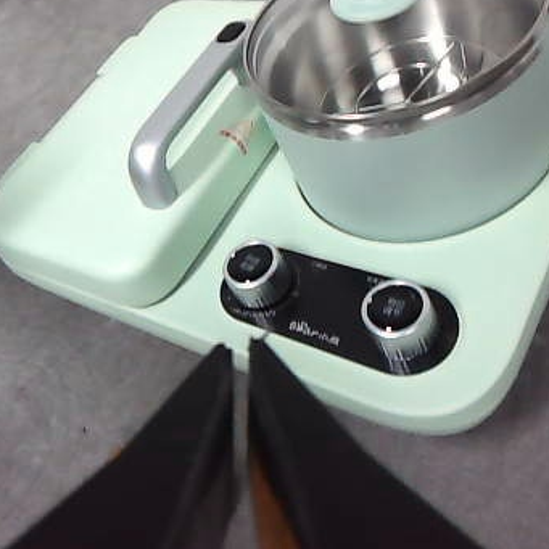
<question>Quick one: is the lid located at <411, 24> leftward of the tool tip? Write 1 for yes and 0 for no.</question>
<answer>0</answer>
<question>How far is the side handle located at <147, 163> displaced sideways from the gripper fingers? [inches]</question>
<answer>Left: 2.0 inches</answer>
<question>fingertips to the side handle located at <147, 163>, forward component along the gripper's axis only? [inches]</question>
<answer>11.3 inches</answer>
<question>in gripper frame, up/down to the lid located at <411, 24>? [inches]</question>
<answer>Up: 0.9 inches</answer>
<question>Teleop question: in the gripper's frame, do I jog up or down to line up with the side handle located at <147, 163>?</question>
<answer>Down</answer>
